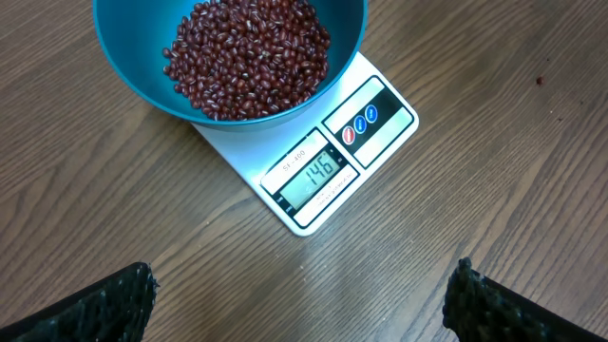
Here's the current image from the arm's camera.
Measure the sideways offset of the blue bowl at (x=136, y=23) from the jaws. Report lengths in cm. Tell me briefly.
Best guess: 11.8 centimetres to the left.

How far must I push the gripper forward so the fingertips line up with the blue bowl, in cm? Tell me briefly.
Approximately 16.7 centimetres.

how much further does the gripper need to advance to be level with the white scale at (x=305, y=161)
Report lengths in cm. Answer in a sentence.
That'd be 16.5 centimetres.

gripper axis vs the white scale: inside 5 centimetres? True or false?
true

